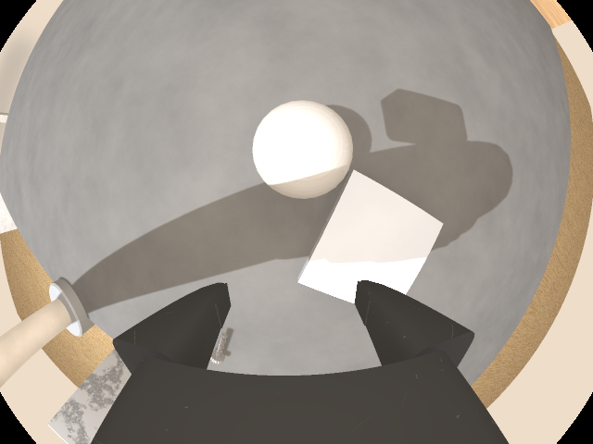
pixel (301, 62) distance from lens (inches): 5.1
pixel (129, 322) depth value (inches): 6.7
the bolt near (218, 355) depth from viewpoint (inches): 6.5
